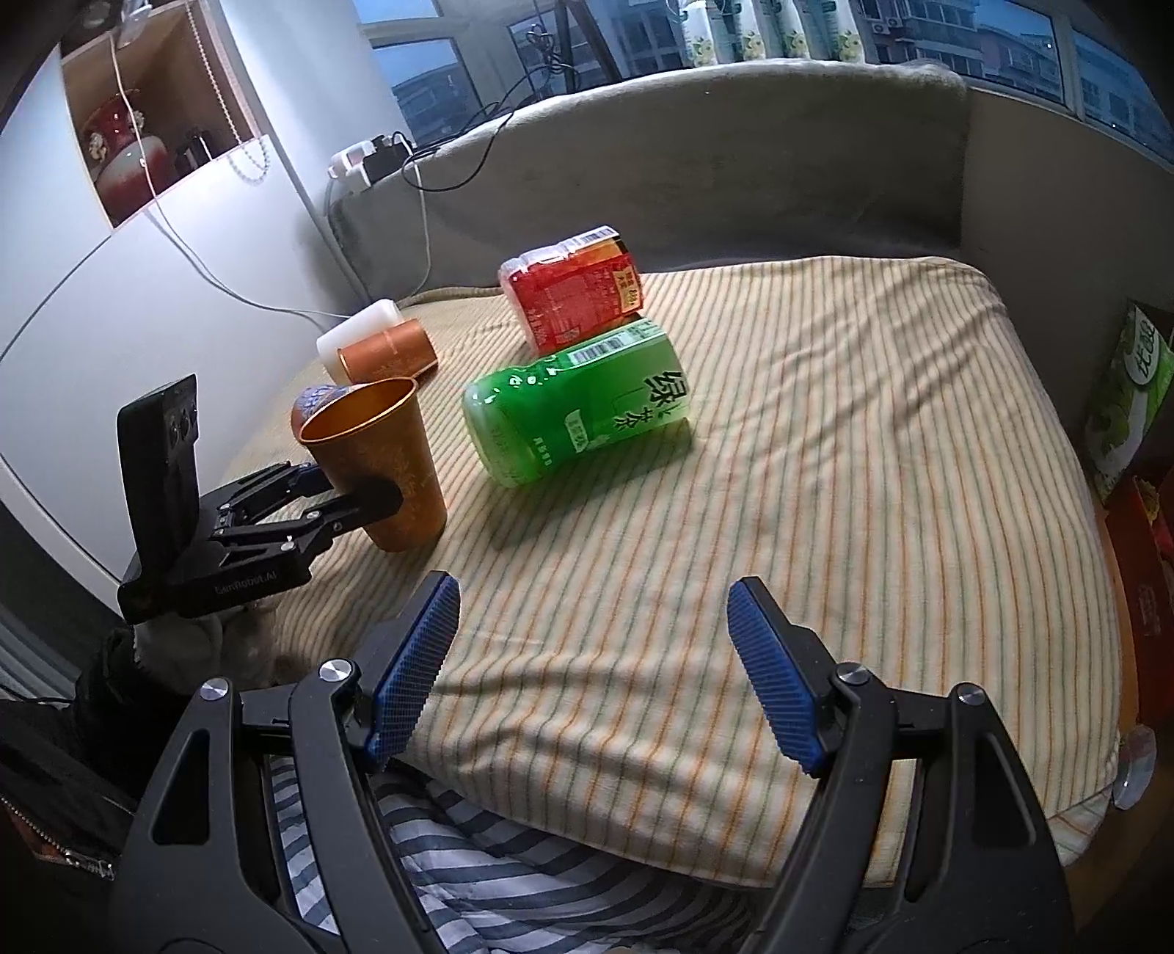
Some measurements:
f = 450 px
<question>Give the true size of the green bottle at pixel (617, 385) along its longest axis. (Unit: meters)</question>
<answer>0.115</answer>
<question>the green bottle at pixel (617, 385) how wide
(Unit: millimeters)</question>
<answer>57</answer>
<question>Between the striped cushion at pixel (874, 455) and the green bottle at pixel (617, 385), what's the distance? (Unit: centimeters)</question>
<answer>14.1</answer>
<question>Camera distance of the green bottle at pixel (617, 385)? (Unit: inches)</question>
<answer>9.1</answer>
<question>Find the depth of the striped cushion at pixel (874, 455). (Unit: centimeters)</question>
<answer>20.1</answer>
